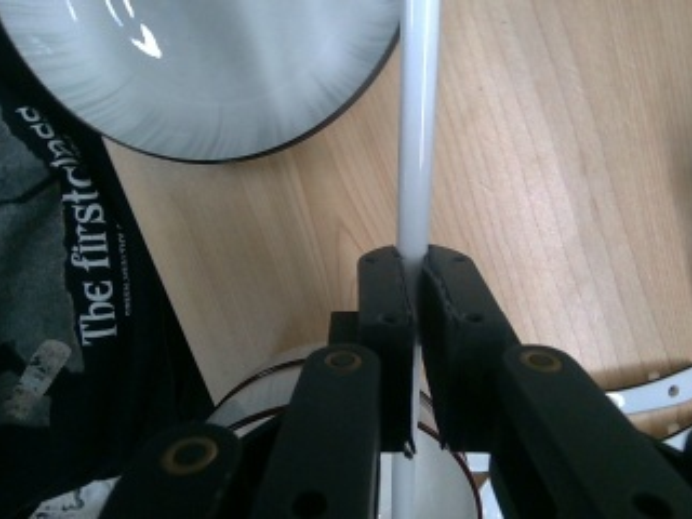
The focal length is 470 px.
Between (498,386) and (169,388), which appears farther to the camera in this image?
(169,388)

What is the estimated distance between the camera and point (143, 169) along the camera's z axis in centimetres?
24.2

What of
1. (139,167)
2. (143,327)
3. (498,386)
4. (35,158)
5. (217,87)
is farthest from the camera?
(143,327)

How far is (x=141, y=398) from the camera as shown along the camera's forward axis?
310 mm

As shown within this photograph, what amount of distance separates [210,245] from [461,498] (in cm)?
16.5

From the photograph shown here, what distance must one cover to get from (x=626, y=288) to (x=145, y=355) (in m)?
0.282

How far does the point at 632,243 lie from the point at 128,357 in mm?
296

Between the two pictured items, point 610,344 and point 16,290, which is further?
point 16,290

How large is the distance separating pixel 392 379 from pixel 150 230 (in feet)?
0.669

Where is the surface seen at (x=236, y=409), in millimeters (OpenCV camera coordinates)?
(-39, 53, 168)

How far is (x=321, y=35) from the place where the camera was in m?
0.208

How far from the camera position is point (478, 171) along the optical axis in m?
0.225

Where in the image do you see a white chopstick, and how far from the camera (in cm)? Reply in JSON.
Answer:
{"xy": [416, 130], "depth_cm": 8.3}

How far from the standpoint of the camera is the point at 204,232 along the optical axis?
0.244m

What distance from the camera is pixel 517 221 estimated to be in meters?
0.227

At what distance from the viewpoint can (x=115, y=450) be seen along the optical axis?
319 mm

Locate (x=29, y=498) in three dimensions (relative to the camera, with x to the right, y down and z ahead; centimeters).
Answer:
(-20.0, 15.1, 30.4)

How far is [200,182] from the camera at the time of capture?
0.788 ft
